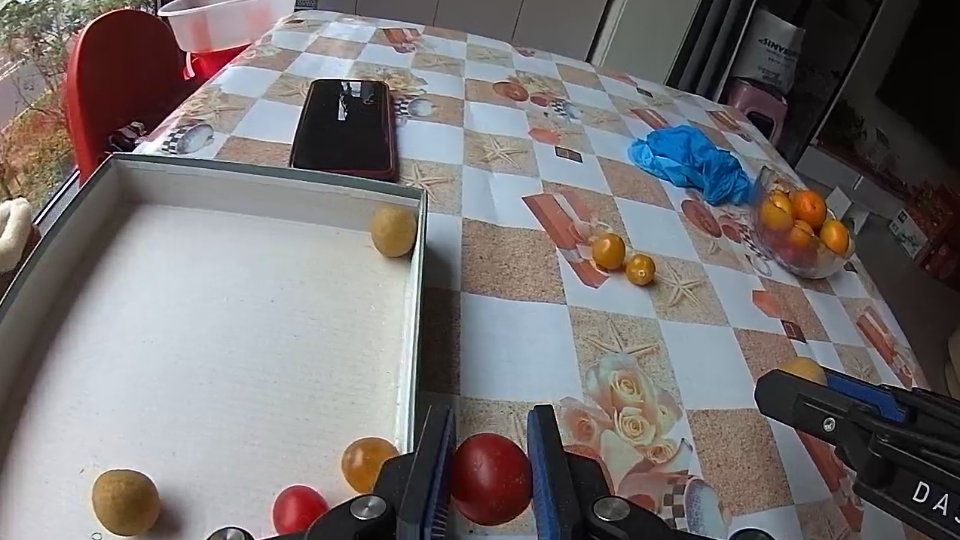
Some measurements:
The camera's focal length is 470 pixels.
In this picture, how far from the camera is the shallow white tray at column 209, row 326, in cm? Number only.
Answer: 19.6
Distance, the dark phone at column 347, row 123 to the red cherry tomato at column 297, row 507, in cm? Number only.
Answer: 29.6
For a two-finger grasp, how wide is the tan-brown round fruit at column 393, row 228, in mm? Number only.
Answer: 25
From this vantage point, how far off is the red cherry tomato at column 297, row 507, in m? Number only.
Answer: 0.139
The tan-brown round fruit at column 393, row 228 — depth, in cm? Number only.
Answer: 24.5
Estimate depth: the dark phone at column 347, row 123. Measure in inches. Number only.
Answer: 13.4
